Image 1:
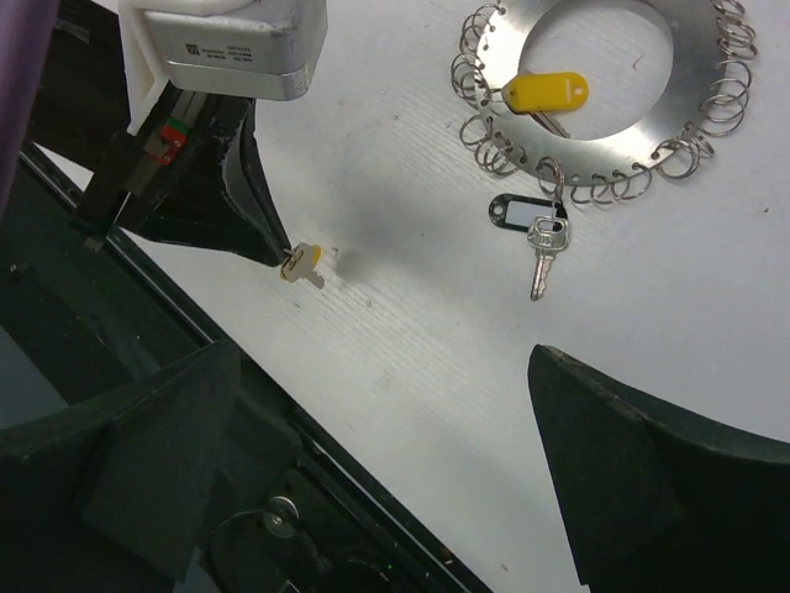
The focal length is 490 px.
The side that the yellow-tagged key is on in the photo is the right.
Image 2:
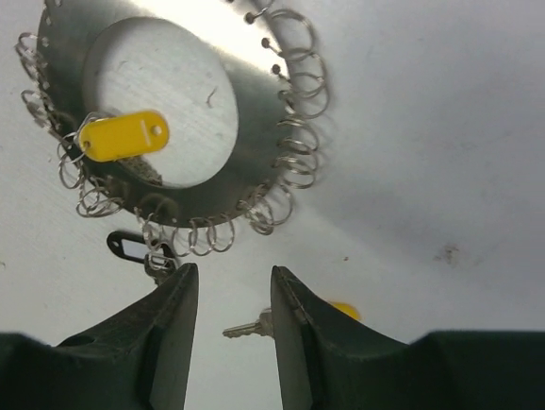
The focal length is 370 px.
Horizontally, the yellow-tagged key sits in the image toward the left.
